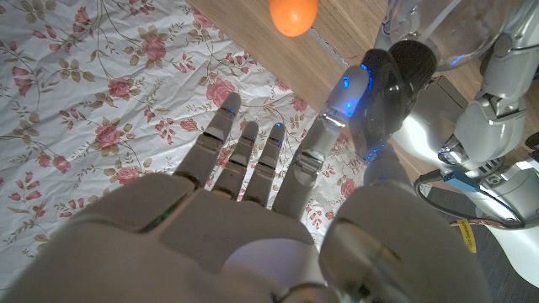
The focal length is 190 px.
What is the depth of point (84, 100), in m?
0.449
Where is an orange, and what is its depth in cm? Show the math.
Position in the image: (292, 12)
Edges: (272, 18), (314, 18)
Span in the image = 314 - 272 = 42 px
Real span ≈ 6.3 cm
Distance = focal length * real span / span in the image = 190 * 6.3 / 42 = 28.5 cm
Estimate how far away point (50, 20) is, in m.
0.415
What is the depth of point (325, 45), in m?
0.383
